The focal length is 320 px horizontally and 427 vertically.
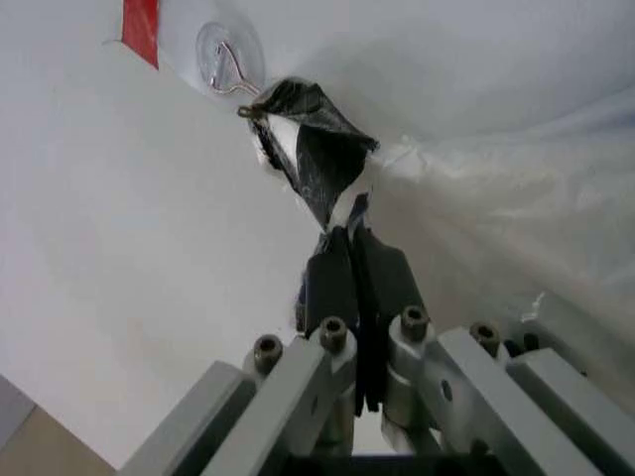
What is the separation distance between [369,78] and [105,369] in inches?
18.34

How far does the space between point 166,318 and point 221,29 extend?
225mm

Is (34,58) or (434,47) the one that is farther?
(34,58)

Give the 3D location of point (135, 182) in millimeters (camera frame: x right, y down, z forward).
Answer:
(-132, -31, 239)

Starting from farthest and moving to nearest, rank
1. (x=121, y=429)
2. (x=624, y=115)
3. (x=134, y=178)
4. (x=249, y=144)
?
1. (x=121, y=429)
2. (x=134, y=178)
3. (x=249, y=144)
4. (x=624, y=115)

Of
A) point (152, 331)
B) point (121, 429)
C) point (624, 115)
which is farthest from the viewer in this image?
point (121, 429)

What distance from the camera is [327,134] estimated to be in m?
0.136

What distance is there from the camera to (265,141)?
0.160 meters

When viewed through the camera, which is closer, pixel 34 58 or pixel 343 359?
pixel 343 359

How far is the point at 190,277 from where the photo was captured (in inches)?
10.36

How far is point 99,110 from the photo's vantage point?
0.724 ft

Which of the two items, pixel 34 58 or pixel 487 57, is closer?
pixel 487 57

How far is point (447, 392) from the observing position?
75 mm

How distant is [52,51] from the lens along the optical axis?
0.694ft

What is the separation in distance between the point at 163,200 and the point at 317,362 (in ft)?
0.656

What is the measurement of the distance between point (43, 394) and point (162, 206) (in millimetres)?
626

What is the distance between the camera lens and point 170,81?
187 mm

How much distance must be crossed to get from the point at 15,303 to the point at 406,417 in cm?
58.1

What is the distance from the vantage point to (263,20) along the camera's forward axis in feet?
0.500

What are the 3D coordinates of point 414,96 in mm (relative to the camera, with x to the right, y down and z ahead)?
(44, -47, 141)

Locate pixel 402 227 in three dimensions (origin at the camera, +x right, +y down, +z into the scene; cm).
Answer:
(4.2, -0.4, 15.3)

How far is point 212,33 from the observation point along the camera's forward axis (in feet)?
0.534

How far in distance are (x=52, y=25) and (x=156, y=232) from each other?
0.118m
